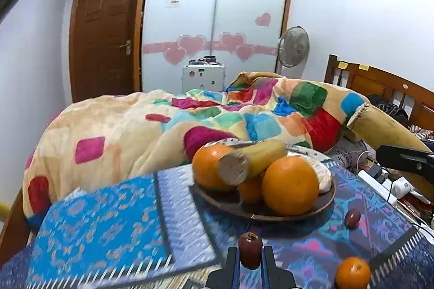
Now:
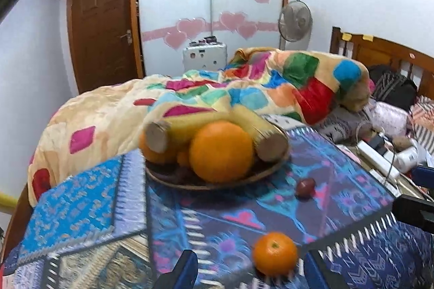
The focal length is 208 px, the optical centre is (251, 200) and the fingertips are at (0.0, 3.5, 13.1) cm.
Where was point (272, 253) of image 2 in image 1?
[356, 274]
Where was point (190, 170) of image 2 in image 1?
[260, 201]
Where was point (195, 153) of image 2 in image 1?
[272, 186]
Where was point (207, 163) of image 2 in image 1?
[285, 196]
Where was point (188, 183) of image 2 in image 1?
[256, 213]
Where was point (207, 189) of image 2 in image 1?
[283, 220]
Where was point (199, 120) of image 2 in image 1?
[269, 153]
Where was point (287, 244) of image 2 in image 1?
[364, 266]
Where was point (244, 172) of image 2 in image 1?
[313, 205]
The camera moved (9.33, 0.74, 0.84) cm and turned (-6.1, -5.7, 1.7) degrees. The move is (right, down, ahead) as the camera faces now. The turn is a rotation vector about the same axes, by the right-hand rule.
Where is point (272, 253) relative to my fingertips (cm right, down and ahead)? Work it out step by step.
Same point in image 1: (356, 274)
Lens distortion: too large to triangulate
Estimated depth ≈ 14.1 cm
Right of the camera = (x - centre x) × depth / focal length = (272 - 251) × 14.1 / 208 = 1.4 cm
Down from the camera = (y - centre y) × depth / focal length = (253 - 200) × 14.1 / 208 = 3.6 cm
From the fingertips = (right, down, depth) - fingertips = (1.4, 3.6, 14.1) - (0.0, 3.5, 13.1) = (1.4, 0.1, 1.0) cm
Would the fingertips close on that exact spot? maybe
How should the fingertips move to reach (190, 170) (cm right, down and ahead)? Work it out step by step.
Same point in image 1: (260, 201)
Lens distortion: small
With the camera's turn undone = (260, 201) rotated by (6.1, 5.7, -1.7) degrees = (281, 178)
Disparity in x = 281 - 190 = 91 px
Pixels from centre = 281 - 251 = 30 px
Depth = (focal length × move right - pixels from centre × move ahead) / disparity = (208 × 9.33 - 30 × 0.84) / 91 = (1940.64 - 25.2) / 91 = 1915.44 / 91 = 21.0 cm
Right of the camera ≈ -6.4 cm
Down from the camera ≈ -3.2 cm
From the fingertips = (right, down, depth) - fingertips = (-6.4, -3.2, 21.0) - (0.0, 3.5, 13.1) = (-6.4, -6.7, 7.9) cm
Would the fingertips close on that exact spot? no
